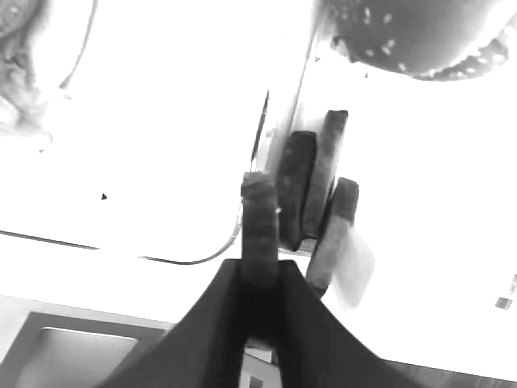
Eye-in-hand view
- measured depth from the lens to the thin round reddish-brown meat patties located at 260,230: 4 inches.
